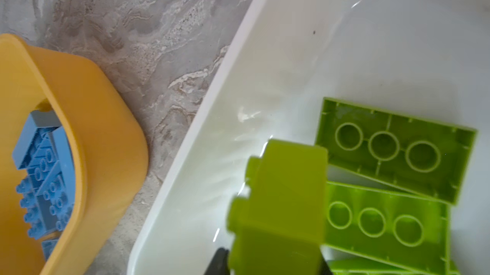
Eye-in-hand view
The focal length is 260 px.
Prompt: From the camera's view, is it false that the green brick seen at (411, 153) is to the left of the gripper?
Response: Yes

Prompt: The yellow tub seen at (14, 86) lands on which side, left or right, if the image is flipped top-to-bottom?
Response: Left

